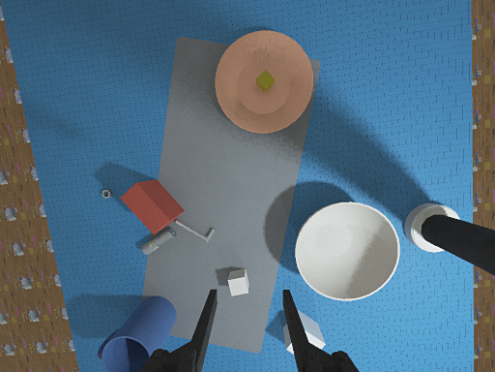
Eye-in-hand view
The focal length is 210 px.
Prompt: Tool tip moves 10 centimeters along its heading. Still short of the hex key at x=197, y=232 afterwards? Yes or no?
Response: Yes.

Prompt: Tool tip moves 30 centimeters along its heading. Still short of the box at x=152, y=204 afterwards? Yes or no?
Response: No.

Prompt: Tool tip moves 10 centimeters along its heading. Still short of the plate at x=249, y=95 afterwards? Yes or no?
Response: Yes.

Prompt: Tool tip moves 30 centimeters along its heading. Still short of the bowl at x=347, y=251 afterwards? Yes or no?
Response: No.

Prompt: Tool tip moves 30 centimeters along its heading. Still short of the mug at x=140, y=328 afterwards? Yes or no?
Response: No.

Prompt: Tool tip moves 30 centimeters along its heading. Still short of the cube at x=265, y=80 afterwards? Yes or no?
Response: No.

